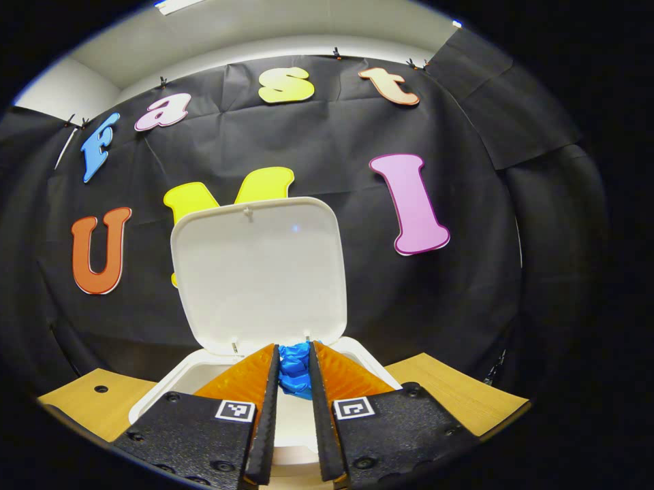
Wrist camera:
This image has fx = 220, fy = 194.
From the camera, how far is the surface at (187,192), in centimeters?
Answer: 46.0 cm
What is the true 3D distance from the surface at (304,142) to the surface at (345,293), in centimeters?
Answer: 50.7 cm
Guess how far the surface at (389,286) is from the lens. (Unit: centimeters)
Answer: 50.3 cm
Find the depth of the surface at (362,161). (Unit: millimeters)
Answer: 547 mm
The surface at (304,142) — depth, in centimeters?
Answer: 55.3 cm
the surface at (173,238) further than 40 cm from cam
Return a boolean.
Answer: false
